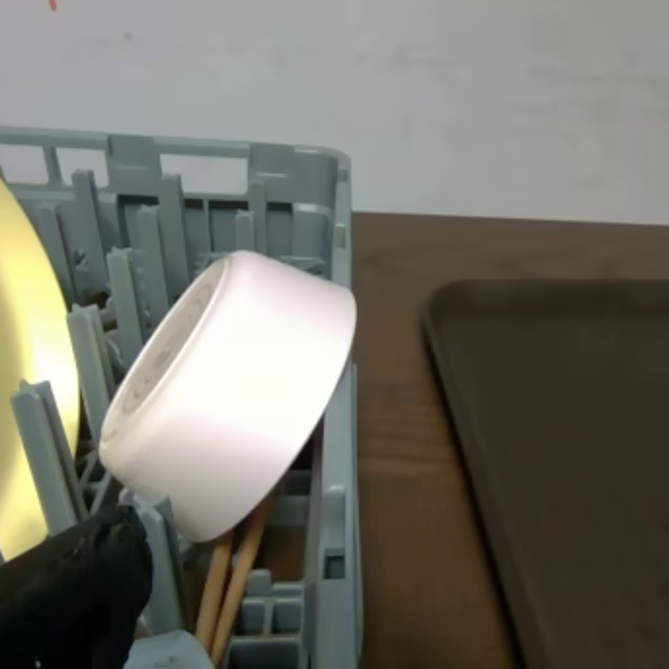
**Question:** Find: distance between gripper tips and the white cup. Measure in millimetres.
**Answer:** roughly 130 millimeters

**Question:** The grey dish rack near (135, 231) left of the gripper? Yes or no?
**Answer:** yes

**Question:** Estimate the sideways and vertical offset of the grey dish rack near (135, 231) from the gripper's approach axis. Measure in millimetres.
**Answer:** left by 198 millimeters / down by 65 millimeters

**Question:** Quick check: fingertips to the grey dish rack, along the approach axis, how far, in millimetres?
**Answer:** roughly 344 millimeters

